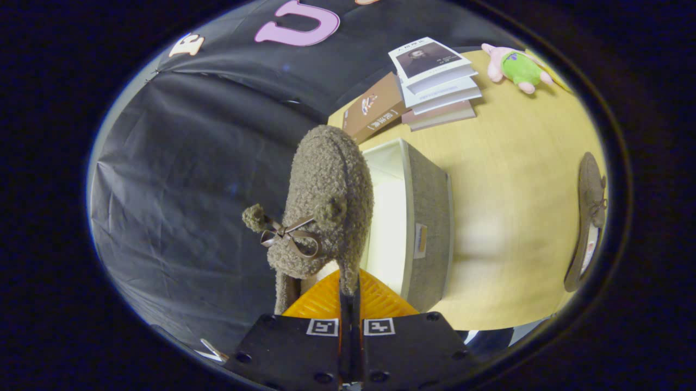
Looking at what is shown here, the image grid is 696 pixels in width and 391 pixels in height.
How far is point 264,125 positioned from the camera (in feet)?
2.361

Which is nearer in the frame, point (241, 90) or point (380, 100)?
point (380, 100)

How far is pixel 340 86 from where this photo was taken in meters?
0.707

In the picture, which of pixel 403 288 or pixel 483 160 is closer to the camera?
pixel 403 288

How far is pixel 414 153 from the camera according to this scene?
209 mm

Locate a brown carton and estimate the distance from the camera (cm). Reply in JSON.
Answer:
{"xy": [372, 108], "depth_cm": 44.1}

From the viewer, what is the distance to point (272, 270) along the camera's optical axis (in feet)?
2.259

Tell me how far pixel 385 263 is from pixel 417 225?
232mm

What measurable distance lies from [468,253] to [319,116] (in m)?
1.023

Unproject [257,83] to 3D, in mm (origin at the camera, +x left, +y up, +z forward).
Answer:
(478, 687, 604)

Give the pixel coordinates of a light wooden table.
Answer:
[516,218]

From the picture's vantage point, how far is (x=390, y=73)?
0.399 metres

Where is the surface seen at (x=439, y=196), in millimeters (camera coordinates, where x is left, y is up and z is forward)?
(-134, 11, 250)

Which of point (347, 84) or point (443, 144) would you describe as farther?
point (347, 84)

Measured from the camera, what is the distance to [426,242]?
19.4 cm

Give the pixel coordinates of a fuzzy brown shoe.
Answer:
(327, 200)

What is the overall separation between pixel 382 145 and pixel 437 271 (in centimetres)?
21.8

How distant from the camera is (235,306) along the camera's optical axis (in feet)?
1.698

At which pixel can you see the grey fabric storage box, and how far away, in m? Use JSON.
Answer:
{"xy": [429, 218], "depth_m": 0.208}

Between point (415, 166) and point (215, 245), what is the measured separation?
75.0cm

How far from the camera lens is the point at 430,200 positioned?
220mm

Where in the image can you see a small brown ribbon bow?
(289,237)
